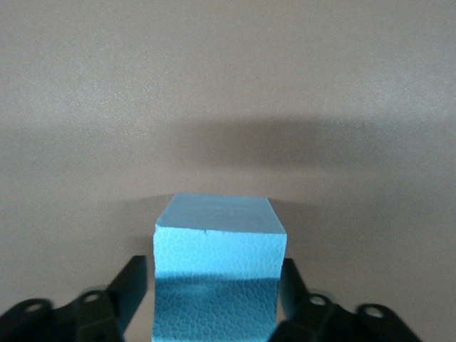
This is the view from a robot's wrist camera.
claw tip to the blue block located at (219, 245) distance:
5 cm
